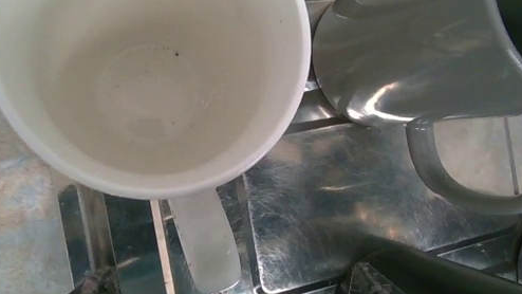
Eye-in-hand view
[request] Should a rope on the grey mug be pulled rightwards to centre it in the frame?
[reply] no
[request] If this image were rotated a full 360 degrees, on which side of the grey mug would the white cup be, left or right?
[reply] left
[request] In the OpenGL convention, where the camera looks down the negative z axis, which object has a z value nearer to zero, the grey mug or the white cup?
[reply] the grey mug
[request] If the camera swivels sideways, in which direction, left or right, does the white cup get centred before it is lost?
[reply] left
